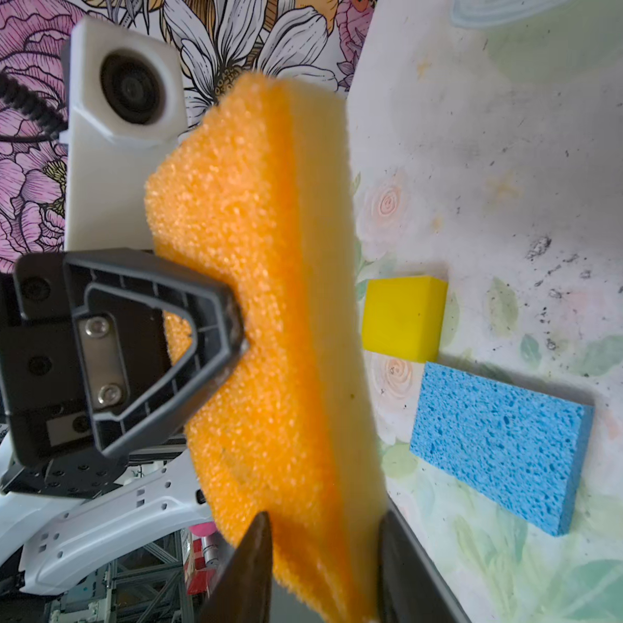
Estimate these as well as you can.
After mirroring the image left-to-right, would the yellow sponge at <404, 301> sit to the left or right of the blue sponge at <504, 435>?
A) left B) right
B
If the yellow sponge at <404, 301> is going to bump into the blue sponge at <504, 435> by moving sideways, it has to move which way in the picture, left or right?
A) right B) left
A
